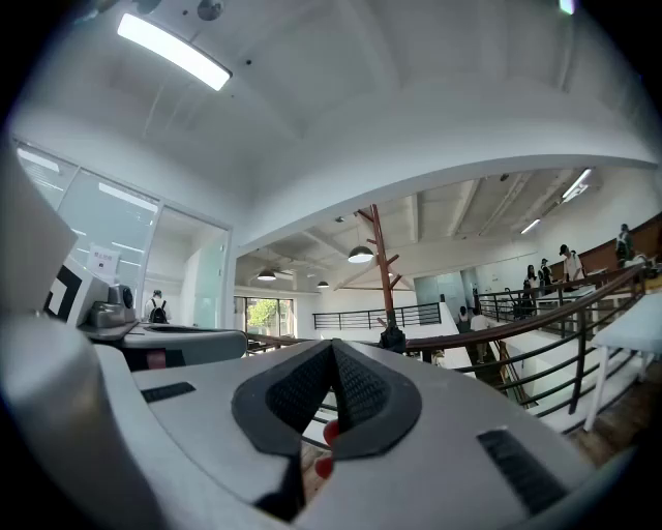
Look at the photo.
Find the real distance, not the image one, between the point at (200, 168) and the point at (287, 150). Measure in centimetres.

The distance is about 137.2 centimetres.

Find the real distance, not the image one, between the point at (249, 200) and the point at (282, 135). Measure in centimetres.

The distance is about 118.6 centimetres.

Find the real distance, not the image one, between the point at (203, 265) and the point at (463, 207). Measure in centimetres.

The distance is about 598.2 centimetres.

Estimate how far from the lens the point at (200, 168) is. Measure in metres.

The point at (200, 168) sits about 1.676 metres away.

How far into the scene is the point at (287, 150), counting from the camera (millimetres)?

2155 millimetres from the camera.

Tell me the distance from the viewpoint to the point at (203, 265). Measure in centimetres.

223.7 centimetres, roughly.

